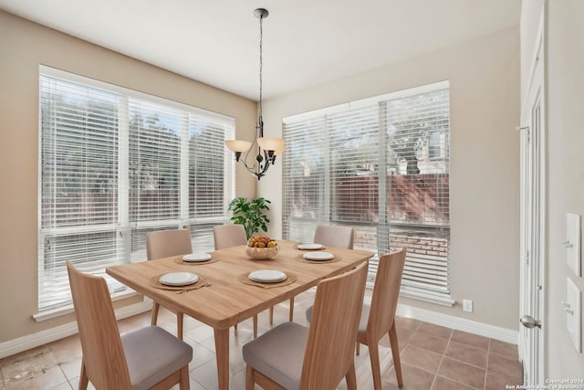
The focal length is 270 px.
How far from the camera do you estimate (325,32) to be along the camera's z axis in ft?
8.51

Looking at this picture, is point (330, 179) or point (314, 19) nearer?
point (314, 19)

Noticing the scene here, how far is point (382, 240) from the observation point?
328 centimetres

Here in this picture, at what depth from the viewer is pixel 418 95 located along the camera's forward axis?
3033 mm

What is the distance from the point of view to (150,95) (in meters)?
3.27

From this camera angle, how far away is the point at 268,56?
3.04 metres

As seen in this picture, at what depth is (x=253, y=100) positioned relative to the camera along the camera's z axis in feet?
14.7

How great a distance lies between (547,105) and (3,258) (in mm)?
3630

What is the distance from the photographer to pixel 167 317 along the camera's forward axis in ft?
9.87

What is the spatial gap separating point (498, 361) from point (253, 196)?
3532 millimetres

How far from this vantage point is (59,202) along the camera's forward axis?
2625 mm

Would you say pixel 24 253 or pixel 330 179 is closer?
pixel 24 253

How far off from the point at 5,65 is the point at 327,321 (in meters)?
3.26

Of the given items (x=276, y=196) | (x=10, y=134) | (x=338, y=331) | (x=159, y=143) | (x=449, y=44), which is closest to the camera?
(x=338, y=331)

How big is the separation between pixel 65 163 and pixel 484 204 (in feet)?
13.2

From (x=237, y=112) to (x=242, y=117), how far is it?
4.1 inches

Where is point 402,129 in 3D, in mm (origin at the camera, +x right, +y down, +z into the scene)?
(1261, -747, 3121)

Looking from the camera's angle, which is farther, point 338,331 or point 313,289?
point 313,289

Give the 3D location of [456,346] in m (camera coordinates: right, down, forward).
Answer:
(1.46, 1.34, 2.44)

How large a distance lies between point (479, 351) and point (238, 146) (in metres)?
2.73

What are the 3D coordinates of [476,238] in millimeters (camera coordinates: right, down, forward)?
(1786, 423, 2652)

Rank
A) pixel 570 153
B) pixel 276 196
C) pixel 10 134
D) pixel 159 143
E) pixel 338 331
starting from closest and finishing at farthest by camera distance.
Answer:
pixel 570 153, pixel 338 331, pixel 10 134, pixel 159 143, pixel 276 196

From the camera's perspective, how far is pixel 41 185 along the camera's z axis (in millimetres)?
2514
